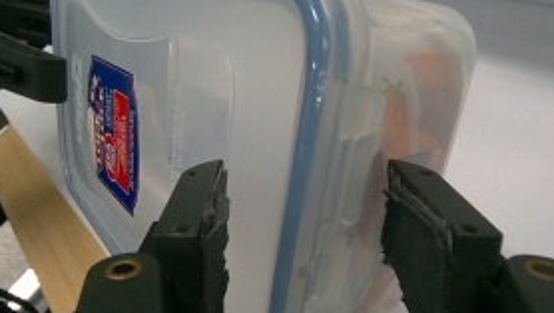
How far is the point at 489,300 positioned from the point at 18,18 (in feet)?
0.898

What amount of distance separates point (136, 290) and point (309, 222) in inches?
1.45

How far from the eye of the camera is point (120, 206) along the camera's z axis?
0.697ft

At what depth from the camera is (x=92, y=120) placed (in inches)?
8.62

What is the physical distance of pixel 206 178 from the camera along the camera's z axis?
0.294 feet

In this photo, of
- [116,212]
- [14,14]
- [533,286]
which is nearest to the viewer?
[533,286]

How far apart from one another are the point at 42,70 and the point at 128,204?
0.073 meters

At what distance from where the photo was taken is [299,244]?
0.086 meters

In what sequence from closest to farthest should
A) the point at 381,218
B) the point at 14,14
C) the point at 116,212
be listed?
the point at 381,218, the point at 116,212, the point at 14,14

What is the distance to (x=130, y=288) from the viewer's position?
0.200ft

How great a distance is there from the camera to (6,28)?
0.817 feet

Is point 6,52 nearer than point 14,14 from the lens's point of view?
Yes

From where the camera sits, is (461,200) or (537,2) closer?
(461,200)

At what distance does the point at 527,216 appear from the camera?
172mm

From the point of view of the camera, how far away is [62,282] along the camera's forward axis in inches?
10.74

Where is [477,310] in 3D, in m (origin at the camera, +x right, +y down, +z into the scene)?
(0.034, 0.026, 0.072)

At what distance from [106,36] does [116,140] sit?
0.047m

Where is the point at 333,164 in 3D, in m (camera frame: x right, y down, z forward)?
(0.011, 0.002, 0.084)

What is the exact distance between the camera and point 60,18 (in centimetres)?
22.8

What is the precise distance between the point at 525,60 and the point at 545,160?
2.27 inches

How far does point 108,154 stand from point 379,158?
0.156 meters

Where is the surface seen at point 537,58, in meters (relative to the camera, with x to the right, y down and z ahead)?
(0.124, -0.047, 0.210)

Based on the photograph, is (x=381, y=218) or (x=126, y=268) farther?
(x=381, y=218)
